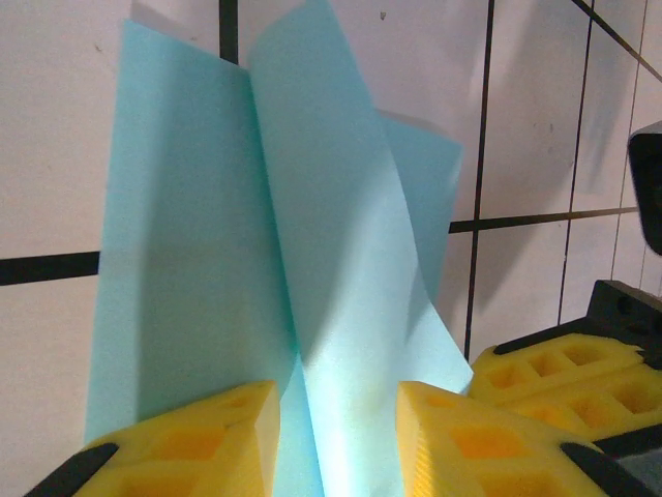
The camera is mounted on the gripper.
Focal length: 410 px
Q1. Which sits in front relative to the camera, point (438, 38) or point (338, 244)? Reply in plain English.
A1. Point (338, 244) is the nearer one.

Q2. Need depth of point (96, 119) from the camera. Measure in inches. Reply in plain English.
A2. Depth: 2.6 in.

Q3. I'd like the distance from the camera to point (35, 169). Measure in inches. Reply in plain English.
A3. The depth is 2.4 in.

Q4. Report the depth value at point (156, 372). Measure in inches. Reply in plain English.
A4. Approximately 3.0 in.

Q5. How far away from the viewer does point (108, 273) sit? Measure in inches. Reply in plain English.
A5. That's 2.7 in.

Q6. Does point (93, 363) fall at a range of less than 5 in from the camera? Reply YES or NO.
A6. YES

